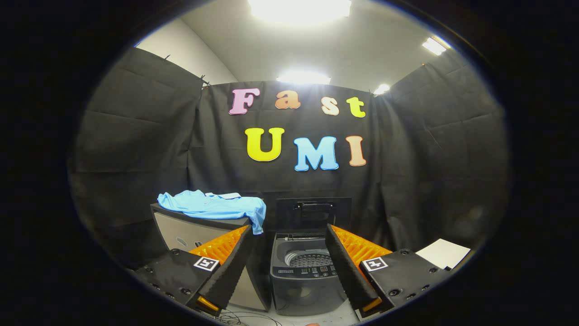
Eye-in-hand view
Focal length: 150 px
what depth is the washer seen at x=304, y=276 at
I'd say 14.9 in.
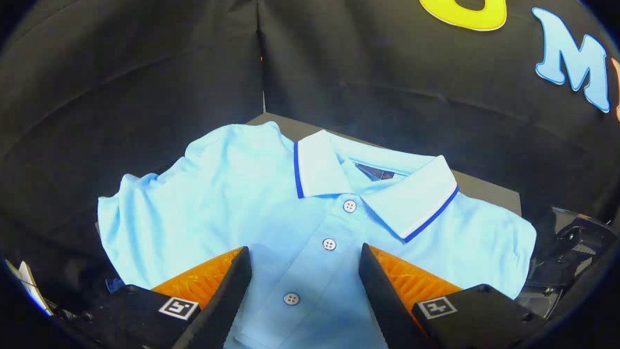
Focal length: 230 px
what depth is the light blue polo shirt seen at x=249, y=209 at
I'd say 7.1 in.
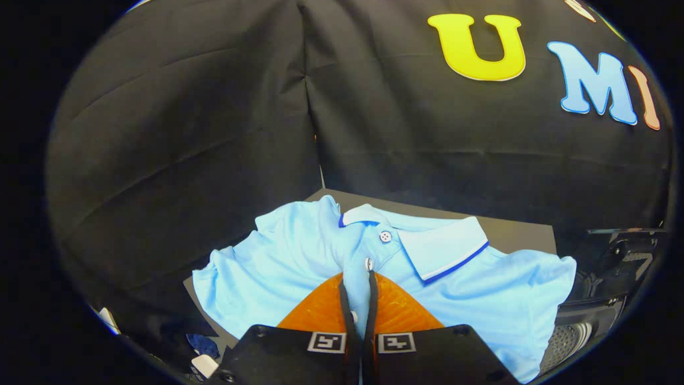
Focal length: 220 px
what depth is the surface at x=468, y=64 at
I'd say 19.4 in.
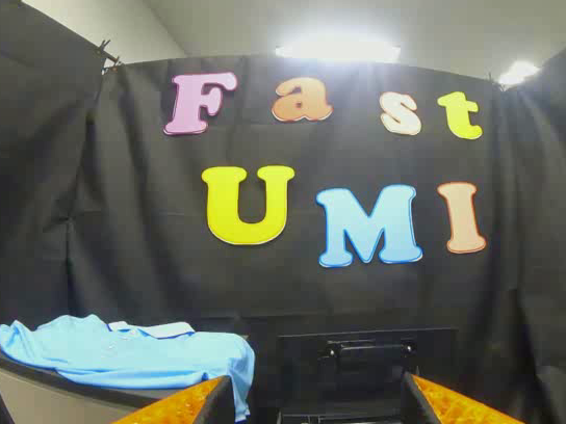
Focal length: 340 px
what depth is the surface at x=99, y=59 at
I'd say 48.5 in.
